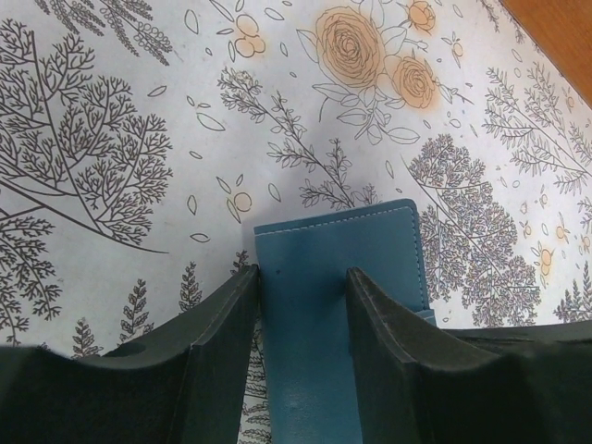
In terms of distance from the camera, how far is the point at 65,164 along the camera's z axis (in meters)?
0.127

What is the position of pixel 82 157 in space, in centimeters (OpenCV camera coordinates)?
(-6.9, -2.1, 13.0)

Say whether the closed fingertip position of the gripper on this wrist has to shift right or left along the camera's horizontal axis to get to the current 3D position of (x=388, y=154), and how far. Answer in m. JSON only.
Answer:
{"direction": "right", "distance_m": 0.042}

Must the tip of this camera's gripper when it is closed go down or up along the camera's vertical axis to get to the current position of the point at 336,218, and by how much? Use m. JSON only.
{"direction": "up", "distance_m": 0.022}

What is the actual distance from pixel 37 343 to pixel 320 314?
0.091m

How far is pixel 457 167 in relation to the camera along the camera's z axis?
0.697 ft

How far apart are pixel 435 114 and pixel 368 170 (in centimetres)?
5.8

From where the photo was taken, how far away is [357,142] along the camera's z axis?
0.182 m

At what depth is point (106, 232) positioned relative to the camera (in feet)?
0.431

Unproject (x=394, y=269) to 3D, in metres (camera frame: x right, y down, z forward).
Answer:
(0.039, 0.019, 0.154)

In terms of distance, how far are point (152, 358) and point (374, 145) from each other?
0.146 metres

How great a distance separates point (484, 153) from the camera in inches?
8.82

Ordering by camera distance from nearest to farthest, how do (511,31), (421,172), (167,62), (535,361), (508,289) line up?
1. (535,361)
2. (167,62)
3. (421,172)
4. (508,289)
5. (511,31)

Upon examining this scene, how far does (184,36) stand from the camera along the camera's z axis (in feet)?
0.489

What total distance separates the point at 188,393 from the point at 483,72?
0.240 meters

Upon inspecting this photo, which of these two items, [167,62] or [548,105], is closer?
[167,62]

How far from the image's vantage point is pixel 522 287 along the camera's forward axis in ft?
0.756

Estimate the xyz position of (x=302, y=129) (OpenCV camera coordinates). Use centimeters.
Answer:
(0.3, -3.9, 16.9)

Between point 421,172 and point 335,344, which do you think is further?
point 421,172

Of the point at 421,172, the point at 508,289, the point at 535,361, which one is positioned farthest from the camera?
the point at 508,289

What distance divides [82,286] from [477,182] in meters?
0.198

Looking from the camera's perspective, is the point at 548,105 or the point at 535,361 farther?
the point at 548,105

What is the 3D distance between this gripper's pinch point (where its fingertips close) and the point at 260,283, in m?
0.016

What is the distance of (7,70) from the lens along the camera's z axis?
12.3 centimetres

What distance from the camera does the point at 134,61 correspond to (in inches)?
5.51

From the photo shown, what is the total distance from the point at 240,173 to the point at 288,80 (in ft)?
0.153

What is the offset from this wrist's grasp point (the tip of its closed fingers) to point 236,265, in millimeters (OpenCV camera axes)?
(-25, -4, 1)
